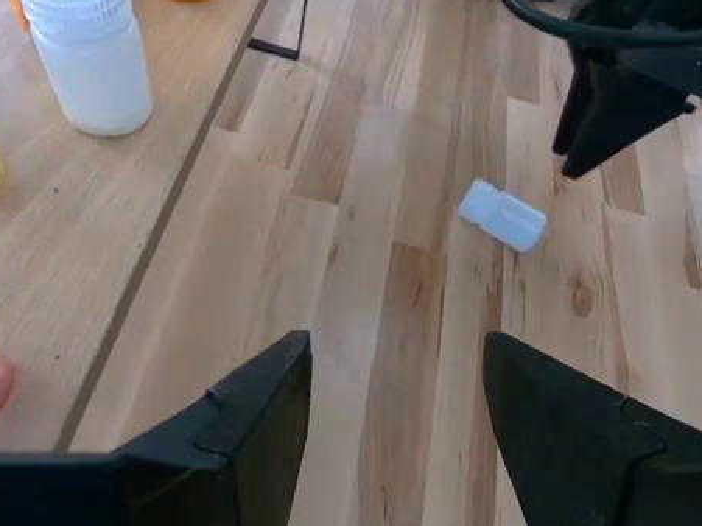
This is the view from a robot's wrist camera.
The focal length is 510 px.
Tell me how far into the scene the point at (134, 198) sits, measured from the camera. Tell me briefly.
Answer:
18.8 cm, roughly.
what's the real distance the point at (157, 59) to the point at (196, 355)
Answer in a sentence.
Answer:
My estimate is 17.2 cm.
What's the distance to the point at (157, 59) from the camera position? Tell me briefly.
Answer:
Roughly 22.2 cm.
